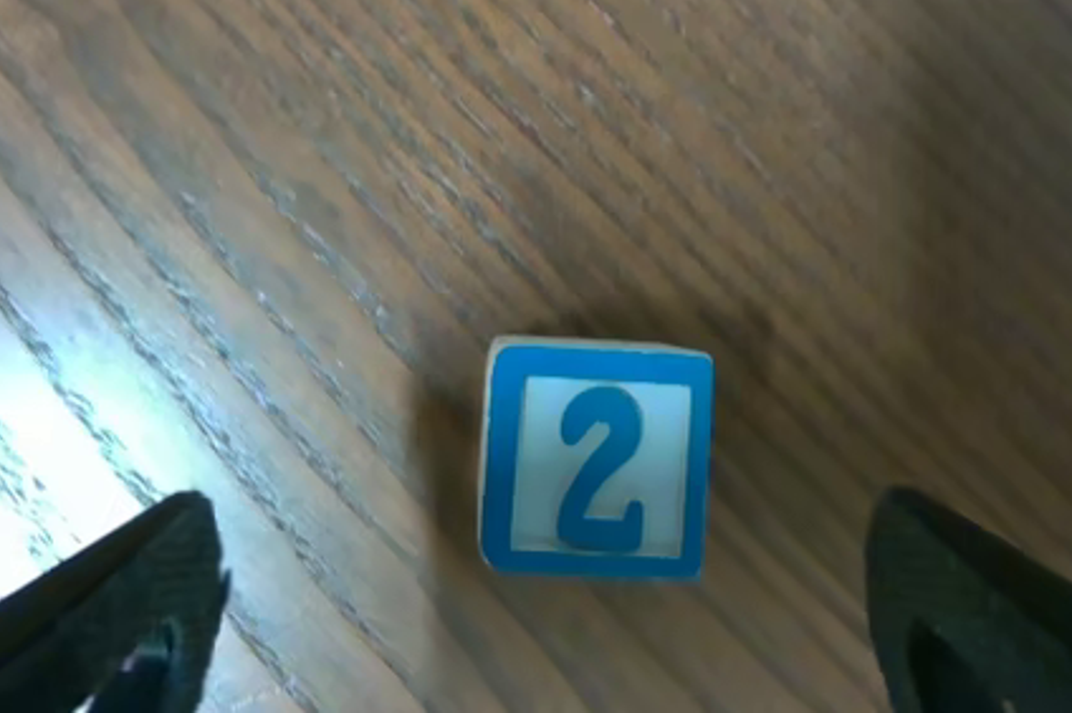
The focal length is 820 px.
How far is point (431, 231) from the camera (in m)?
0.139
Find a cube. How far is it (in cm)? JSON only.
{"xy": [597, 405], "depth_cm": 10.7}
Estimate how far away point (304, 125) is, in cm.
13.9
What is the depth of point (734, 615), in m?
0.138
